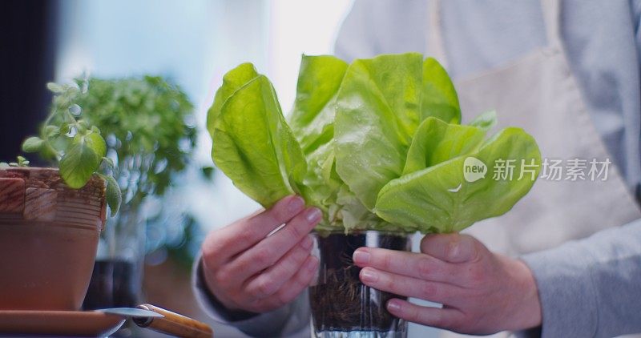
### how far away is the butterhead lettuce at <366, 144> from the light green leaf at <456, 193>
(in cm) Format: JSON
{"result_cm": 7.8}

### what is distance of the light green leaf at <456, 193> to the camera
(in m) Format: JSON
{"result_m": 0.826}

